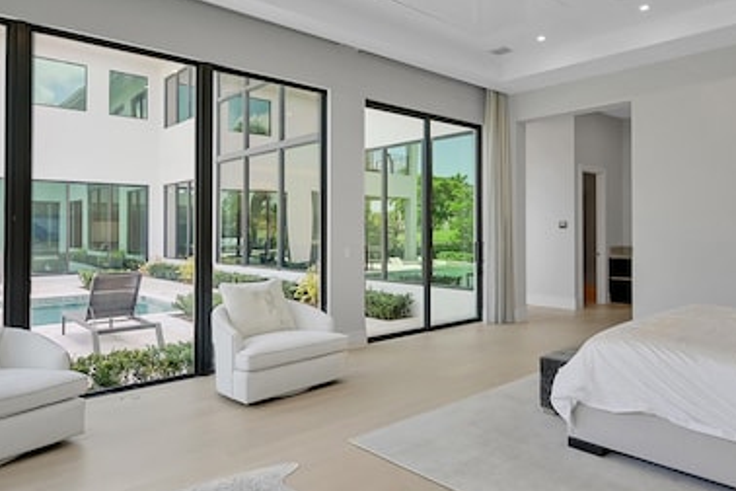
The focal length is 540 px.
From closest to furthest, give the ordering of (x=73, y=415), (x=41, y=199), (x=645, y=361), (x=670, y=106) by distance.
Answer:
(x=645, y=361)
(x=73, y=415)
(x=41, y=199)
(x=670, y=106)

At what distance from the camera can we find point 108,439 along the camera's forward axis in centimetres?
361

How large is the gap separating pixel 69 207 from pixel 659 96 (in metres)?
5.92

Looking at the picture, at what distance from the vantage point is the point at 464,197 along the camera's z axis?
24.1ft

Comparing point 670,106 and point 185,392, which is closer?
point 185,392

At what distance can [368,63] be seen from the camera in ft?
19.9

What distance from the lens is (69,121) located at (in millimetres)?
4445

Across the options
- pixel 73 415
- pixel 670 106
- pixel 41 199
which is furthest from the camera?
pixel 670 106

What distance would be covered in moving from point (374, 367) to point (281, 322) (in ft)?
3.40

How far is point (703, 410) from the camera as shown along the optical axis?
98.5 inches

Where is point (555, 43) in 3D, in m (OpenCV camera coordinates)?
(2.21, -2.36, 6.05)

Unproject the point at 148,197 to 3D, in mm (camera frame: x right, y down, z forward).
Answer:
(-1866, -428, 4903)

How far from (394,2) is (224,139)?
2.06m

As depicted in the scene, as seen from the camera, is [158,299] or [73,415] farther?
[158,299]

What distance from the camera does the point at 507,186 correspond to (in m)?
7.28

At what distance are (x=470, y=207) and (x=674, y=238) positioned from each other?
8.65 ft

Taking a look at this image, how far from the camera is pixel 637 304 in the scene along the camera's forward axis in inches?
241

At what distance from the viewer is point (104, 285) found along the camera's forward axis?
465 centimetres

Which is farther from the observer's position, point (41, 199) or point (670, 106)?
point (670, 106)

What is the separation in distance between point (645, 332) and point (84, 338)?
4.06 meters

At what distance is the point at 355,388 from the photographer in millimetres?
4544

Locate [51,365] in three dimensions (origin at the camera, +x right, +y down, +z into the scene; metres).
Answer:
(-1.96, 0.74, 3.66)

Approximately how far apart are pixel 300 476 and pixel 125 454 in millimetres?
1100
